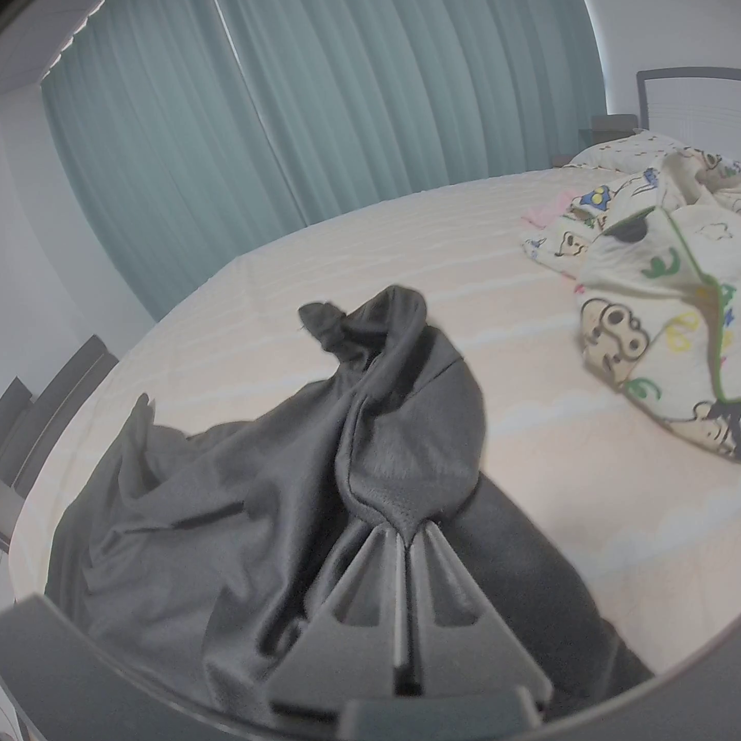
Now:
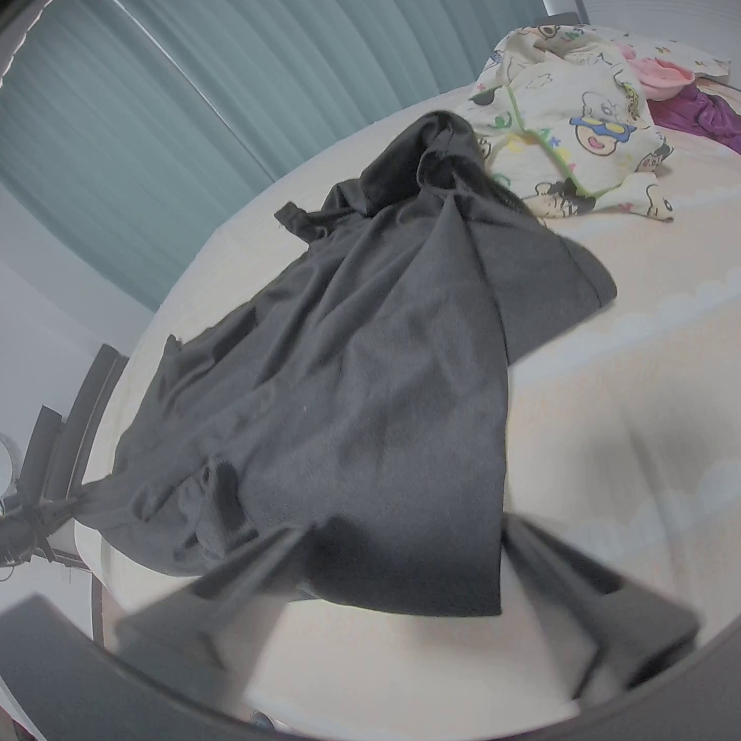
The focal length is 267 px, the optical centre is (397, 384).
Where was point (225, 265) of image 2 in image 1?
[229, 319]
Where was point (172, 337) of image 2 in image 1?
[145, 396]
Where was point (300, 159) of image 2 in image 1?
[337, 209]
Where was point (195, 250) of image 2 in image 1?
[211, 269]
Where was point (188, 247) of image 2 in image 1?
[205, 265]
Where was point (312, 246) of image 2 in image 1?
[343, 371]
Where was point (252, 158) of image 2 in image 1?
[291, 195]
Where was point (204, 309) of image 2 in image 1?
[188, 377]
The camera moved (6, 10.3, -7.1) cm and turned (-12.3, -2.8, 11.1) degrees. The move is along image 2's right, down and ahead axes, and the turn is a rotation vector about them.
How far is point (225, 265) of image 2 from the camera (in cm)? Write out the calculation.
Same point in image 1: (229, 319)
Lens distortion: too large to triangulate
Depth by eye ~ 45.6 cm
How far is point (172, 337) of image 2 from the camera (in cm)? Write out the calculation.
Same point in image 1: (145, 396)
Lens distortion: too large to triangulate
Depth by eye ~ 37.5 cm
